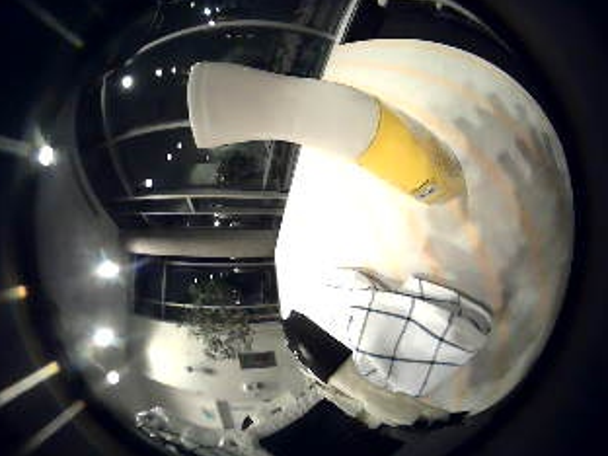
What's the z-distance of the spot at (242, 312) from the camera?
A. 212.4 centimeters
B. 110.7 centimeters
A

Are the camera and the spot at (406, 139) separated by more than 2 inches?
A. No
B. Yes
B

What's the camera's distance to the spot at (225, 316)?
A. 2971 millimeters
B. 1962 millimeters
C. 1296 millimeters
B

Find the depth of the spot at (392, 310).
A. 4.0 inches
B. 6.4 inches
B

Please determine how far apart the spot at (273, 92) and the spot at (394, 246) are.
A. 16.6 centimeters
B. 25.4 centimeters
B

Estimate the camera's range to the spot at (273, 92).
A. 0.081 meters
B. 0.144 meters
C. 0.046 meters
C

